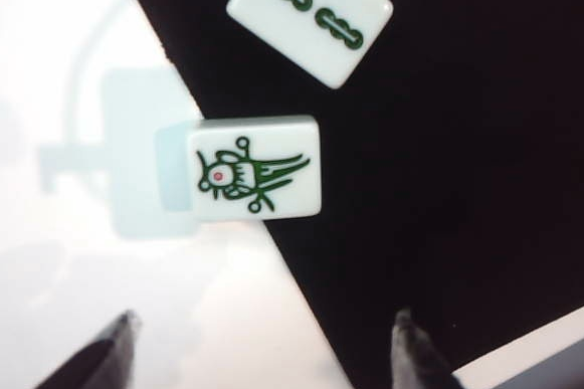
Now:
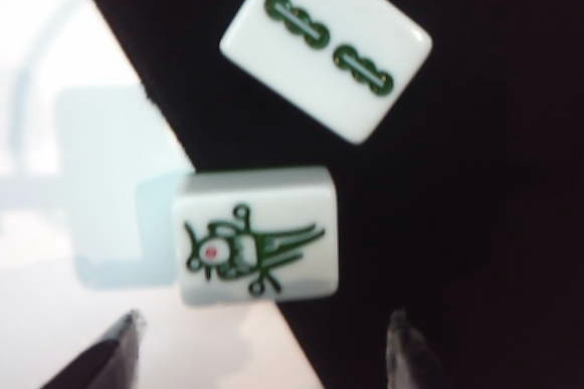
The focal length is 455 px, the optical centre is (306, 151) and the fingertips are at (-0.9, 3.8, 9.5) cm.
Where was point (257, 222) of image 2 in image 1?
[255, 151]
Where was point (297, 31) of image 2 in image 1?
out of view
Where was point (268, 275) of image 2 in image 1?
[264, 196]
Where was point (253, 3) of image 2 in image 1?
out of view
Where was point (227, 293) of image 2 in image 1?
[231, 209]
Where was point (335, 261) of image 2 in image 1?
[318, 185]
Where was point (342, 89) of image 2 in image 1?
[322, 43]
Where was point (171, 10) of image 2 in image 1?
out of view
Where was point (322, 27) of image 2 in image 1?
out of view
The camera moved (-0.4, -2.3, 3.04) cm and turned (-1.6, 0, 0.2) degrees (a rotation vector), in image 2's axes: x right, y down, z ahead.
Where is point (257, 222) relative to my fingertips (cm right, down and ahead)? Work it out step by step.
In image 1: (255, 151)
Lens distortion: small
With the camera's turn undone = (255, 151) rotated by (1.6, 0, -0.2) degrees = (255, 138)
Disparity in y = 138 - 222 = -84 px
Pixels from centre = 138 - 151 = -13 px
Depth = (focal length * move down - pixels from centre * move ahead) / disparity = (455 * (-2.3) - (-13) * 3.04) / (-84) = (-1046.5 - (-39.52)) / (-84) = -1006.98 / (-84) = 12.0 cm
Right of the camera = (x - centre x) * depth / focal length = (257 - 306) * 12.0 / 455 = -1.3 cm
Down from the camera = (y - centre y) * depth / focal length = (222 - 151) * 12.0 / 455 = 1.9 cm
Offset = (right, down, depth) - fingertips = (-1.3, 1.9, 12.0) - (-0.9, 3.8, 9.5) = (-0.4, -1.9, 2.5) cm
Between the fingers? no
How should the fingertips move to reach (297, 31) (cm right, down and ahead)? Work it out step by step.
In image 1: out of view, so can't triangulate
Depth: about 11.0 cm
Right of the camera = (x - centre x) * depth / focal length = (297 - 306) * 11.0 / 455 = -0.2 cm
Down from the camera = (y - centre y) * depth / focal length = (31 - 151) * 11.0 / 455 = -2.9 cm
Offset = (right, down, depth) - fingertips = (-0.2, -2.9, 11.0) - (-0.9, 3.8, 9.5) = (0.7, -6.7, 1.5) cm
Between the fingers? no
